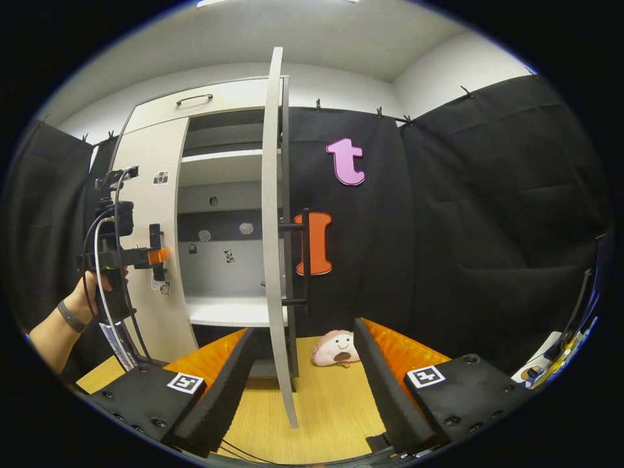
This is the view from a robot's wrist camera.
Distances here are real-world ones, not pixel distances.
Input: What's the spatial distance between the spot at (127, 237) and the spot at (392, 169)? No need to be exact.
Output: approximately 56 cm
Input: I need the depth offset of the spot at (369, 302) relative to the spot at (138, 323), please. No need to be exact.
Output: approximately 27 cm
Input: please estimate depth for the spot at (392, 169)
No need to be exact.
Output: approximately 47 cm
Input: What's the camera's distance to the spot at (466, 155)? No need to be exact.
Output: approximately 32 cm
